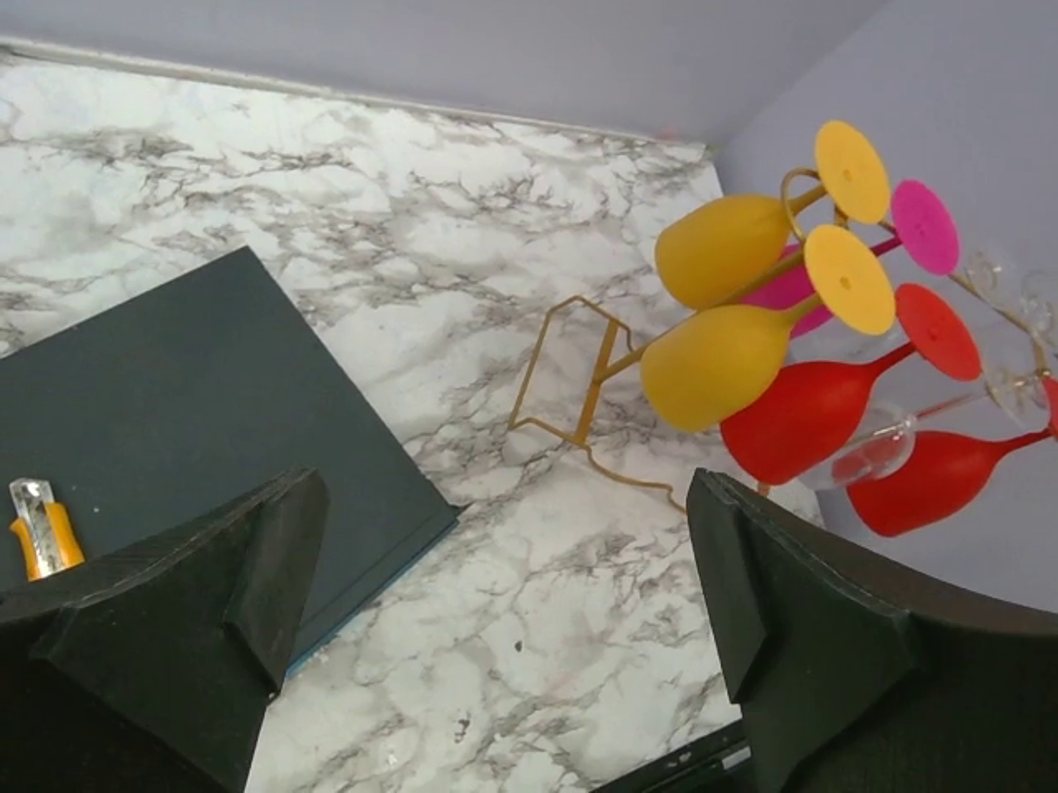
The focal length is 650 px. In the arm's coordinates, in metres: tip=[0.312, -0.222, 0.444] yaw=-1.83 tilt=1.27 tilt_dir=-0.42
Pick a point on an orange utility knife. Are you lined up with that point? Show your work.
Orange utility knife: pixel (42, 527)
Spot straight below the gripper: (267, 596)
Error right in the picture ≈ -0.146 m
Error up in the picture ≈ 0.034 m
Picture right, in the arm's axes = (cos(yaw), sin(yaw)) = (cos(-1.83), sin(-1.83)) = (-0.256, -0.967)
Picture up, in the arm's axes = (-sin(yaw), cos(yaw)) = (0.967, -0.256)
Move = error right × picture right + error up × picture up = -0.146 × (-0.256, -0.967) + 0.034 × (0.967, -0.256) = (0.070, 0.132) m
Target = tip + move = (0.312, -0.222) + (0.070, 0.132) = (0.382, -0.090) m
Distance to move = √(0.070² + 0.132²) = 0.149 m
Lined up (within 0.02 m)? 0.149 ≥ 0.02, so no
